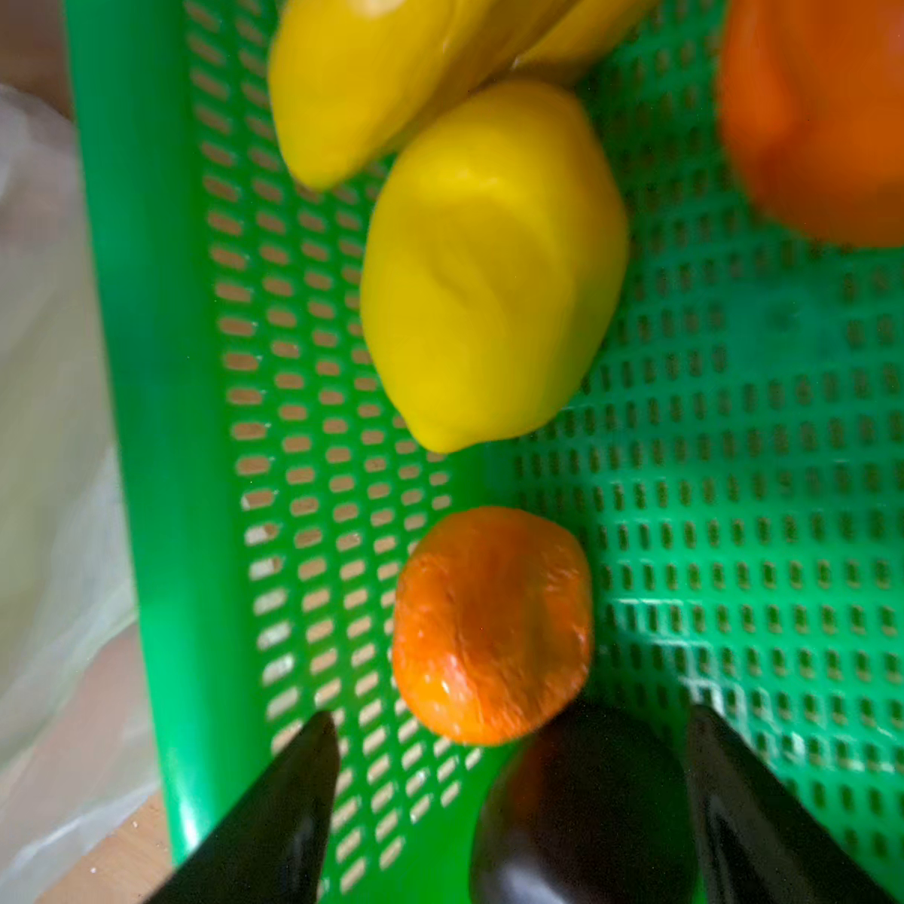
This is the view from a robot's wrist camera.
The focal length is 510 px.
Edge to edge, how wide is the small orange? 5.7 cm
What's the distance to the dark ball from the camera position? 12.8 cm
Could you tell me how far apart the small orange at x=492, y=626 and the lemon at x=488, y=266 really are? 8.1 cm
